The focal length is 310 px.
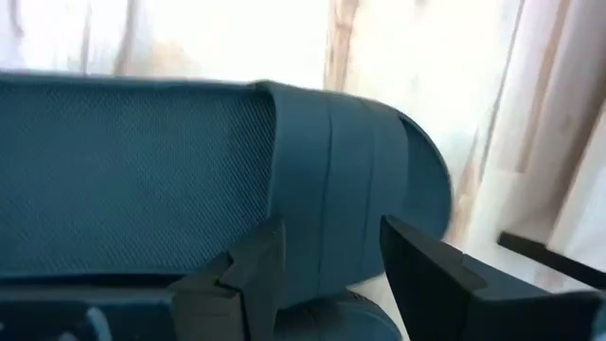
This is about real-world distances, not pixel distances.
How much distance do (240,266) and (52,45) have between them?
0.498ft

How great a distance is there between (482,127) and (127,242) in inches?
9.42

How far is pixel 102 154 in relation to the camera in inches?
5.12

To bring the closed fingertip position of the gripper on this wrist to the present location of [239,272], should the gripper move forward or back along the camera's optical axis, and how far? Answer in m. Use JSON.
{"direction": "back", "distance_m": 0.046}

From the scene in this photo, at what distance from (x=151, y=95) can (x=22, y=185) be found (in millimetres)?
63

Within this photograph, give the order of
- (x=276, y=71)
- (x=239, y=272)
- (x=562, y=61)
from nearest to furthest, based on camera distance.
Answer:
1. (x=239, y=272)
2. (x=276, y=71)
3. (x=562, y=61)

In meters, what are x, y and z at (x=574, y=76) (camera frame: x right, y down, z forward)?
(0.219, -0.077, 0.247)

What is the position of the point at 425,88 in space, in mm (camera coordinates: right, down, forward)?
(81, -56, 208)

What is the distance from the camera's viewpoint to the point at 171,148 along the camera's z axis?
0.14m

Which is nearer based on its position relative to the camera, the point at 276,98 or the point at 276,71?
the point at 276,98

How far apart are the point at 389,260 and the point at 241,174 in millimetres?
77

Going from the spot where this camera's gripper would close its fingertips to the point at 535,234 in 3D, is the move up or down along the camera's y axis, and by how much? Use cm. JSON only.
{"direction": "down", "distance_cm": 3.7}

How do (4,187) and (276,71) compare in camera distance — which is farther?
(276,71)

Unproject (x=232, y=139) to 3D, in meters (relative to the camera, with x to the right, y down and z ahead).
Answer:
(-0.033, -0.014, 0.137)

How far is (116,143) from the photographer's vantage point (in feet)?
0.43

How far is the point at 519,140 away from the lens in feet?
0.79

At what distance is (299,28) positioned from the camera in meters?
0.18

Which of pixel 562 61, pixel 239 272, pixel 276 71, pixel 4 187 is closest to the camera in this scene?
pixel 239 272

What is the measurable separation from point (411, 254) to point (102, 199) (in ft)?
0.42

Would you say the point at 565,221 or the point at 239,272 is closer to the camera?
the point at 239,272

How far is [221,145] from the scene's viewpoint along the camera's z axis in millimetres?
137

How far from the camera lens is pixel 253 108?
135mm

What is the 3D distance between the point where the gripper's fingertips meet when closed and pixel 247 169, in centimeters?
5.2

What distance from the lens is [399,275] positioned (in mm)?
87

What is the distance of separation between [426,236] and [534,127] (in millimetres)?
225

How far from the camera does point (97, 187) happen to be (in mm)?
131

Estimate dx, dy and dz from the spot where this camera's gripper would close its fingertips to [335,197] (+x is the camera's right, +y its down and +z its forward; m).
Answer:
(0.004, -0.007, 0.034)
